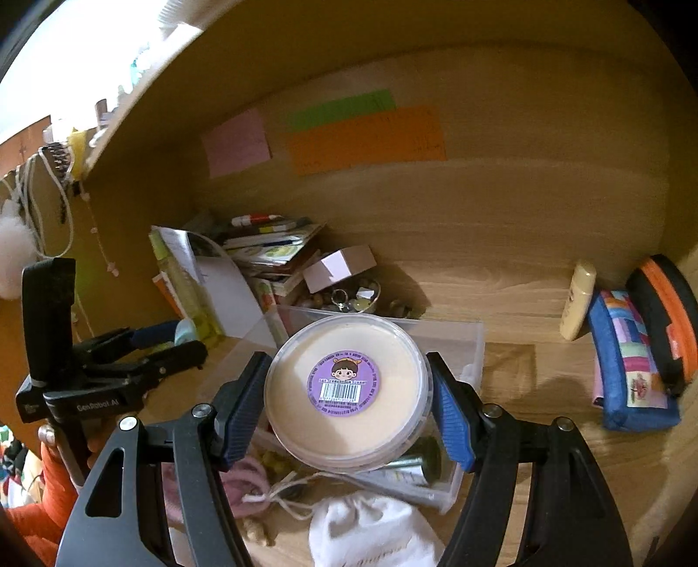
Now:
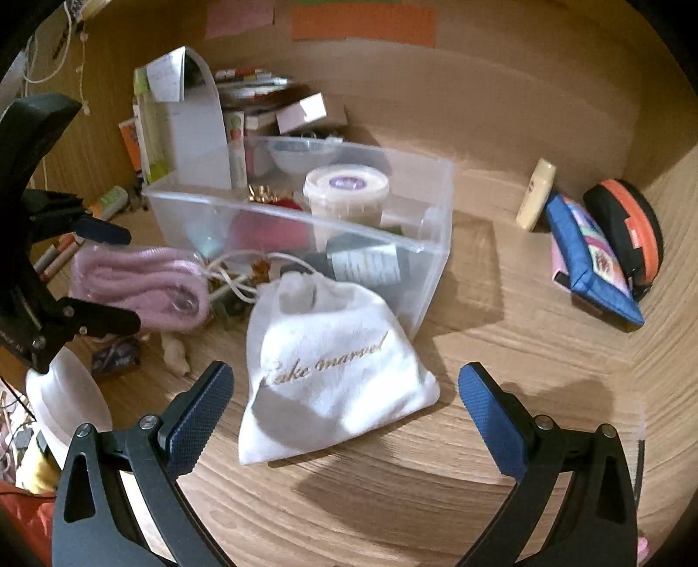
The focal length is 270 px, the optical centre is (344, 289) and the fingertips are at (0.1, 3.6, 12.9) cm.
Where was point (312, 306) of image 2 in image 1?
[354, 522]
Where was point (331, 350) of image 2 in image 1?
[368, 554]
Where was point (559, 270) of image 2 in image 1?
[599, 396]
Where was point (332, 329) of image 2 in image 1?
[368, 544]
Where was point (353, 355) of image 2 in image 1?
[385, 553]
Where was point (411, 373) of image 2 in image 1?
[430, 556]
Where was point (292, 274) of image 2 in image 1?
[337, 500]
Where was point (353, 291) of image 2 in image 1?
[387, 504]
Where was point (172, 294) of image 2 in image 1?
[241, 486]
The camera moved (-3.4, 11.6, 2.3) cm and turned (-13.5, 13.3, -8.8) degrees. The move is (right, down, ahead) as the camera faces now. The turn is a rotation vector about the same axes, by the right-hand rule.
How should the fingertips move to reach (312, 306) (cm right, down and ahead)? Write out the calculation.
In image 1: (354, 522)
Lens distortion: too large to triangulate
Depth by eye: about 13.5 cm
Right of the camera = (x - centre x) * depth / focal length = (312 - 344) * 13.5 / 270 = -1.6 cm
Down from the camera = (y - centre y) * depth / focal length = (306 - 289) * 13.5 / 270 = 0.8 cm
Offset = (right, down, depth) - fingertips = (-1.6, 0.8, 13.5) - (0.1, 3.6, 12.9) = (-1.7, -2.8, 0.6) cm
Is that point where the fingertips would close? no
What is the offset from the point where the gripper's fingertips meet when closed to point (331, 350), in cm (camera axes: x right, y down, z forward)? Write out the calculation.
In image 1: (368, 554)
Lens distortion: too large to triangulate
Depth by eye: about 12.4 cm
Right of the camera = (x - centre x) * depth / focal length = (331 - 344) * 12.4 / 270 = -0.6 cm
Down from the camera = (y - centre y) * depth / focal length = (350 - 289) * 12.4 / 270 = 2.8 cm
Offset = (right, down, depth) - fingertips = (-0.6, 2.8, 12.4) - (0.1, 3.6, 12.9) = (-0.7, -0.8, -0.5) cm
Is that point where the fingertips would close? yes
